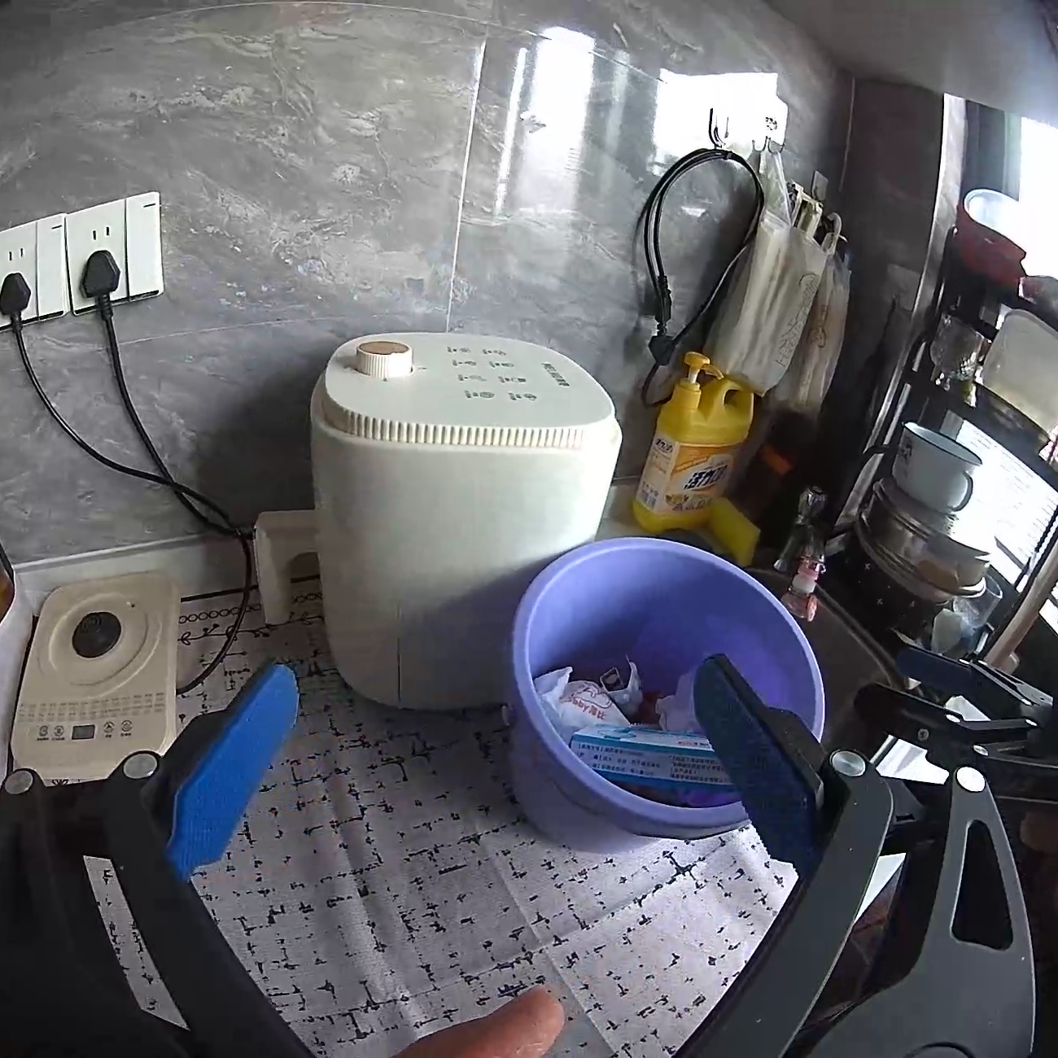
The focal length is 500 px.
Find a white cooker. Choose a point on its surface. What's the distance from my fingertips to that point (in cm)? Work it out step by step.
Where the fingertips would meet: pixel (490, 652), depth ≈ 13.1 cm
White cooker: pixel (461, 513), depth ≈ 28.1 cm
Ahead = object depth − fingertip depth = 28.1 − 13.1 = 15.0 cm
Right of the fingertips ≈ -1.6 cm
Down from the fingertips ≈ -3.9 cm
Total distance = √(ahead² + right² + down²) = √(15.0² + (-1.6)² + (-3.9)²) = 15.6 cm
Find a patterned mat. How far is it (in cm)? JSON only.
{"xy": [413, 880], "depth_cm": 27.8}
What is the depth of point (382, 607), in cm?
31.8
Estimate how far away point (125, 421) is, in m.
0.360
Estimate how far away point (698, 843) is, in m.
0.312
